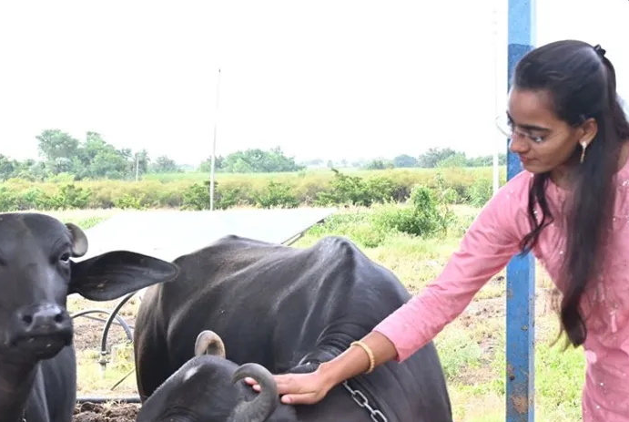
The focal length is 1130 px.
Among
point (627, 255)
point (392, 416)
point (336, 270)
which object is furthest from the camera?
point (336, 270)

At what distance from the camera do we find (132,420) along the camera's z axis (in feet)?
23.9

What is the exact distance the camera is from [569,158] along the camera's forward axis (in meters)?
2.97

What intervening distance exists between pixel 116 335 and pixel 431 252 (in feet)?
13.4

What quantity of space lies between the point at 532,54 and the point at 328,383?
1.06 meters

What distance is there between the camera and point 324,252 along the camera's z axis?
14.9 ft

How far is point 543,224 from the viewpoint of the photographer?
9.98 ft

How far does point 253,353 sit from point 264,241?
5.19 ft

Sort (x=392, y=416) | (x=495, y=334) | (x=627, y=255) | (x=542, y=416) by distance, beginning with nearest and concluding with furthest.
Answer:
(x=627, y=255)
(x=392, y=416)
(x=542, y=416)
(x=495, y=334)

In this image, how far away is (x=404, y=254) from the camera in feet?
47.0

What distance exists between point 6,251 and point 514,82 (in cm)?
177

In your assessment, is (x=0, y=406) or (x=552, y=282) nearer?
(x=552, y=282)

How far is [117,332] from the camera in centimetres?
1348

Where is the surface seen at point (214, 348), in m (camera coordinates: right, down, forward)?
(-0.30, 0.41, 3.37)

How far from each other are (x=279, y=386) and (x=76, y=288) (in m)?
1.18

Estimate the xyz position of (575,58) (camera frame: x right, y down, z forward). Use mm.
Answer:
(667, -389, 2877)

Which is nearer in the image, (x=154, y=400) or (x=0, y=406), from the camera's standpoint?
(x=154, y=400)

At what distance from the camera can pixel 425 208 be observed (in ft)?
55.3

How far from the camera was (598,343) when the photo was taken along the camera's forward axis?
305 centimetres

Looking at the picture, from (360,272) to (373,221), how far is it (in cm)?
1355

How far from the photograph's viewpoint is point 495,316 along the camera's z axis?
12.0m

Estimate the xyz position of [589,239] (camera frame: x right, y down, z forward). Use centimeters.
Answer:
(71, 7, 291)

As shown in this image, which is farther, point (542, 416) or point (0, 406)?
point (542, 416)
